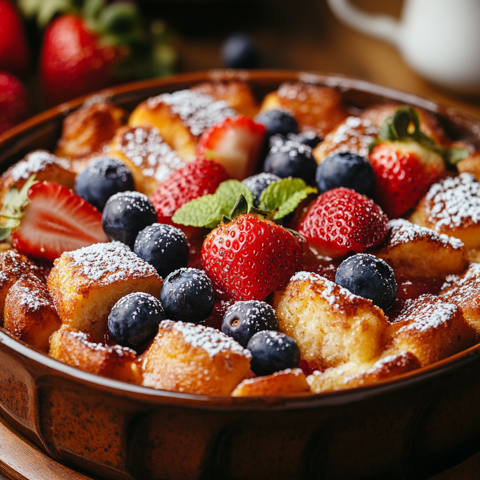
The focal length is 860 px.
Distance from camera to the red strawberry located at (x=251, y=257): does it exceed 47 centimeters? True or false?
False.
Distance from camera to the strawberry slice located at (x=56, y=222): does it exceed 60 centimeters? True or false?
False.
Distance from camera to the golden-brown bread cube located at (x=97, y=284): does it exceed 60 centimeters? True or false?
False.
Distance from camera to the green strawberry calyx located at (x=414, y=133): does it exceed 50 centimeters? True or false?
False.
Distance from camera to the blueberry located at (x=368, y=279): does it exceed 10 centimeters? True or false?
True.
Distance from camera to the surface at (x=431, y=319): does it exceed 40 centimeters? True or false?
False.
